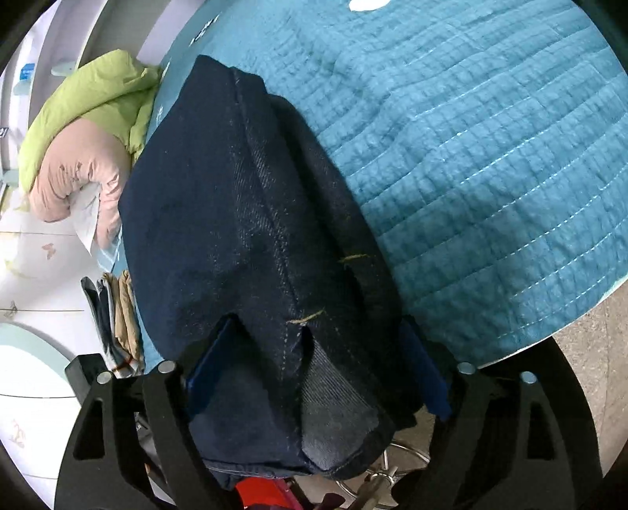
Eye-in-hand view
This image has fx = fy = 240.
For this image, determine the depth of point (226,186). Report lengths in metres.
I'd estimate 0.12 metres.

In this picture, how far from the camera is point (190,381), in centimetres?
Looks like 7 centimetres.

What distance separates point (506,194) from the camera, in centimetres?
I'd estimate 8 centimetres.

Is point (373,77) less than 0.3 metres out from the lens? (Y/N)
Y

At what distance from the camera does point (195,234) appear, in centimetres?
14 centimetres, roughly.

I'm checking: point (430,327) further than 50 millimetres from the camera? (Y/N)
Y

